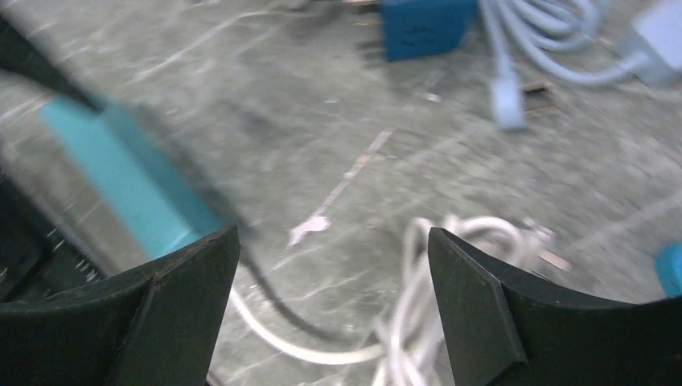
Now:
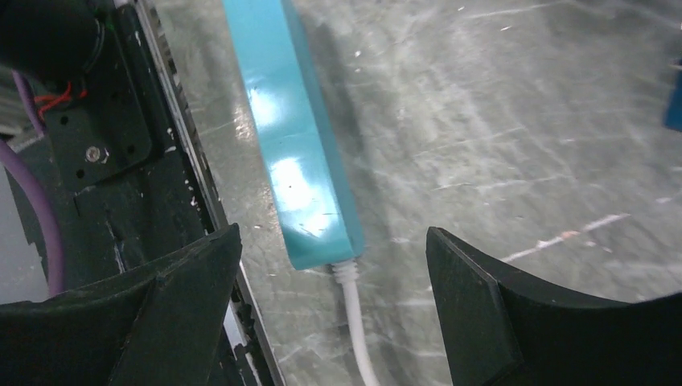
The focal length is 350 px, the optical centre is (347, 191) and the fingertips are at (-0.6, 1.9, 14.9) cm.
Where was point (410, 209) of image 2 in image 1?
[252, 197]
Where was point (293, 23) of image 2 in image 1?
[116, 116]
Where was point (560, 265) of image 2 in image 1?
[368, 182]
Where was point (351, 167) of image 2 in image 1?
[197, 190]
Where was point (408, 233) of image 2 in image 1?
[258, 214]
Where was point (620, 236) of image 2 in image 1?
[395, 143]
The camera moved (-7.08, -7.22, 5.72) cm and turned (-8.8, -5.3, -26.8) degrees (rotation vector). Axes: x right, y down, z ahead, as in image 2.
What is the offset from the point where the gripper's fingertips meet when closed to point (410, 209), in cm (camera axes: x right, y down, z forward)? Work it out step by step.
Same point in image 1: (252, 197)
Lens distortion: small
With the camera's turn undone = (252, 197) rotated by (8.8, 5.3, 26.8) degrees = (303, 109)
Parallax in x = 303 - 410 = -107 px
Pixels from centre = 303 - 347 = -44 px
Depth = (focal length × move right - pixels from centre × move ahead) / parallax = (350 × (-7.08) - (-44) × 5.72) / (-107) = (-2478 - (-251.68)) / (-107) = -2226.32 / (-107) = 20.8 cm
Right of the camera = (x - centre x) × depth / focal length = (410 - 347) × 20.8 / 350 = 3.7 cm
Down from the camera = (y - centre y) × depth / focal length = (209 - 191) × 20.8 / 350 = 1.1 cm
Offset = (right, down, depth) - fingertips = (3.7, 1.1, 20.8) - (-0.6, 1.9, 14.9) = (4.3, -0.8, 5.9) cm
Would closing now pinch that exact spot? no
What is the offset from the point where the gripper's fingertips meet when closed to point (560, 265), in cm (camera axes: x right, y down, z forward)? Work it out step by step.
Same point in image 1: (368, 182)
Lens distortion: small
With the camera's turn undone = (368, 182) rotated by (8.8, 5.3, 26.8) degrees = (415, 147)
Parallax in x = 415 - 560 = -145 px
Pixels from centre = 415 - 347 = 68 px
Depth = (focal length × move right - pixels from centre × move ahead) / parallax = (350 × (-7.08) - 68 × 5.72) / (-145) = (-2478 - 388.96) / (-145) = -2866.96 / (-145) = 19.8 cm
Right of the camera ≈ 12.2 cm
Down from the camera ≈ 4.3 cm
Offset = (right, down, depth) - fingertips = (12.2, 4.3, 19.8) - (-0.6, 1.9, 14.9) = (12.8, 2.4, 4.9) cm
Would closing now pinch that exact spot? no
